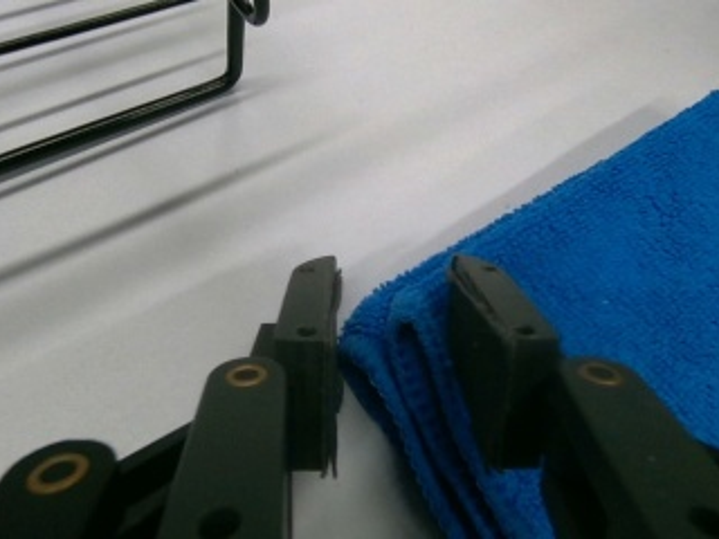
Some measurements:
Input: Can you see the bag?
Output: no
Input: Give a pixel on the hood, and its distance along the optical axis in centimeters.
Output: hood not found
Input: Say the depth of the spot at pixel <201, 165>. Measure in centimeters. No need to be exact.
Output: approximately 13 cm
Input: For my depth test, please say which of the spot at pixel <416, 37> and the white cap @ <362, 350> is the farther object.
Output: white cap not found
Input: Find the cloth. Give the pixel, then the depth in centimeters.
Output: <652, 293>, 11 cm
